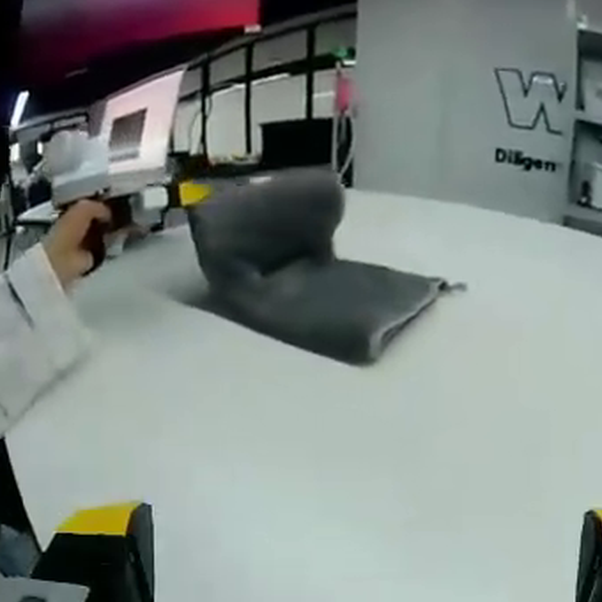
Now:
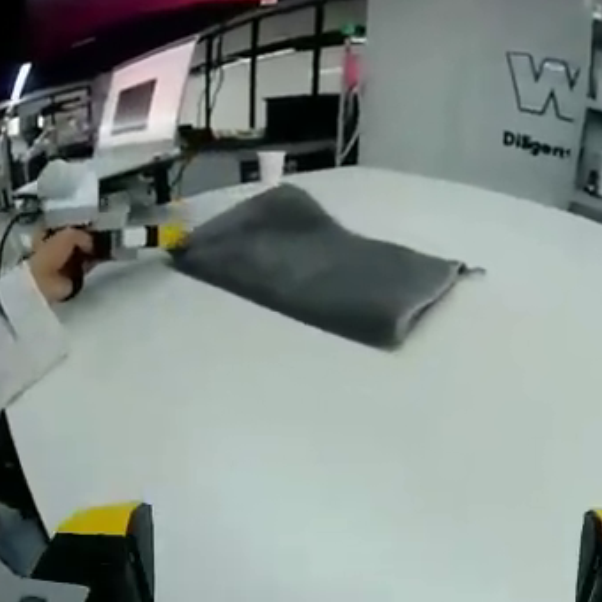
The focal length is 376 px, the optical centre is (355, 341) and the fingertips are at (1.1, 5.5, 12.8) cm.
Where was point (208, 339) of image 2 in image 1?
[196, 359]
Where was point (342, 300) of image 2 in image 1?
[323, 319]
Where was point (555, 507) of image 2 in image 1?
[551, 513]
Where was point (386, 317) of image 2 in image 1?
[363, 335]
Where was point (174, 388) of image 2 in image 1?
[165, 405]
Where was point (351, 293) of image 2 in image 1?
[332, 312]
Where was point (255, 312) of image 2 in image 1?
[243, 334]
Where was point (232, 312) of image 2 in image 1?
[223, 334]
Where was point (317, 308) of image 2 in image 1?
[299, 329]
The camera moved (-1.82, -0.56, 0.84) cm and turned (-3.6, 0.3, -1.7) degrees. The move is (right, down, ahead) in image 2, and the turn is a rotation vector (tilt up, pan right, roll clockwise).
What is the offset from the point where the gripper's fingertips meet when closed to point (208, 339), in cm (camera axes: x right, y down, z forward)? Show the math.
Same point in image 1: (196, 359)
Lens distortion: too large to triangulate
Depth by eye ≈ 30.9 cm
Right of the camera ≈ -12.8 cm
Down from the camera ≈ -0.2 cm
Offset = (right, down, depth) − fingertips = (-12.8, -0.2, 30.9) − (1.1, 5.5, 12.8) = (-13.9, -5.7, 18.1) cm
Is that point where the fingertips would close? no
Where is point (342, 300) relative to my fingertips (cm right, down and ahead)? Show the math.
Same point in image 1: (323, 319)
Lens distortion: small
With the camera's turn undone = (323, 319) rotated by (3.6, -0.3, 1.7) degrees = (322, 294)
Parallax in x = 322 − 342 = -20 px
Pixels from centre = 322 − 355 = -33 px
Depth = (focal length × move right − pixels from centre × move ahead) / parallax = (376 × (-1.82) − (-33) × 0.84) / (-20) = (-684.32 − (-27.72)) / (-20) = -656.6 / (-20) = 32.8 cm
Right of the camera = (x − centre x) × depth / focal length = (342 − 355) × 32.8 / 376 = -1.1 cm
Down from the camera = (y − centre y) × depth / focal length = (300 − 341) × 32.8 / 376 = -3.6 cm
Offset = (right, down, depth) − fingertips = (-1.1, -3.6, 32.8) − (1.1, 5.5, 12.8) = (-2.2, -9.1, 20.0) cm
Is that point where the fingertips would close? no
